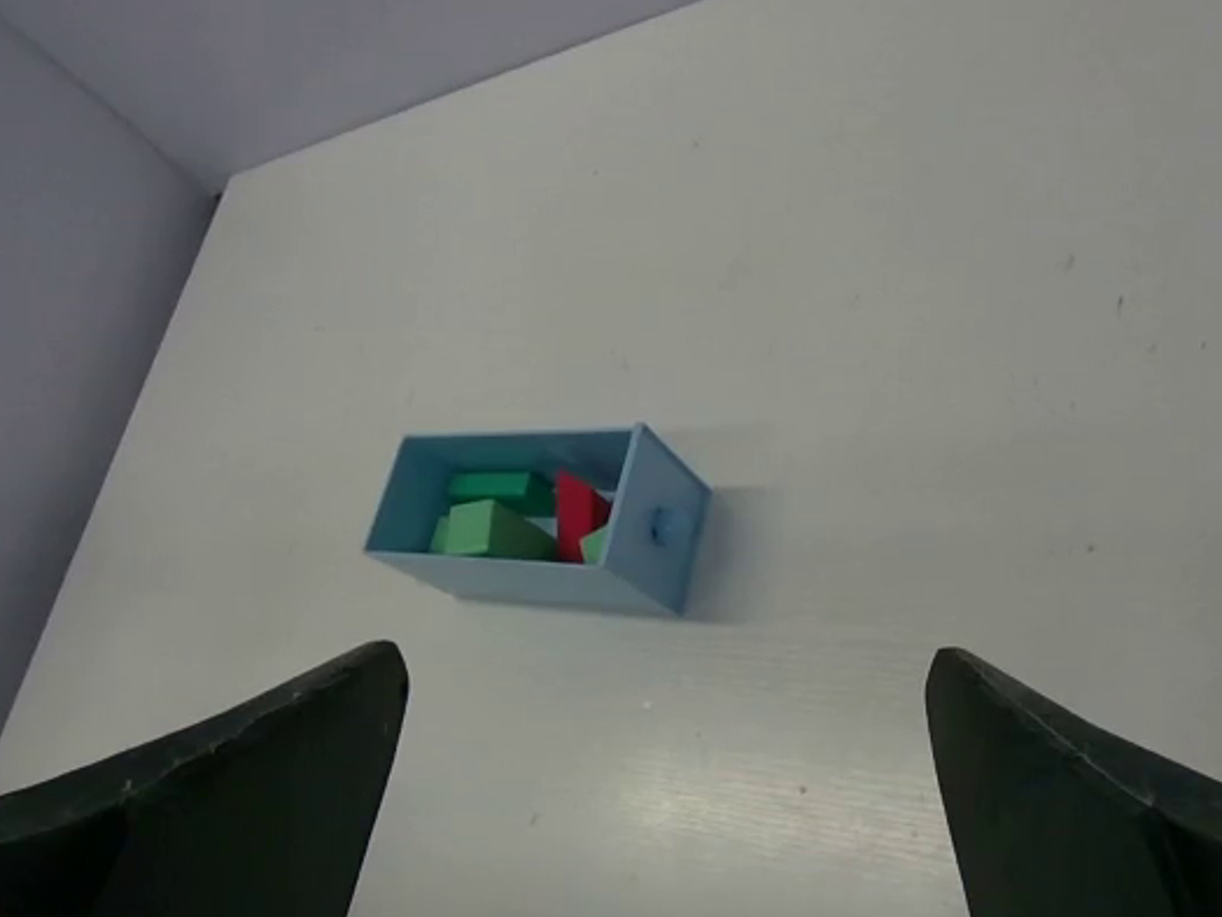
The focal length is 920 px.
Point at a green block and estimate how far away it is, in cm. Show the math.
Pixel: (493, 530)
Opposite edges: (443, 525), (545, 532)
Apparent span = √((545 − 443)² + (532 − 525)²) = 102 px
Physical span ≈ 5.4 cm
Depth = focal length × physical span / apparent span = 920 × 5.4 / 102 = 48.7 cm
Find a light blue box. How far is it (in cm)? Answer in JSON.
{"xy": [642, 577], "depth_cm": 43.5}
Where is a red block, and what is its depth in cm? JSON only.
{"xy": [579, 507], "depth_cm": 47.8}
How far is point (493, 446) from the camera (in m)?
0.49
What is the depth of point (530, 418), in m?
0.57
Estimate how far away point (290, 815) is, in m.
0.11
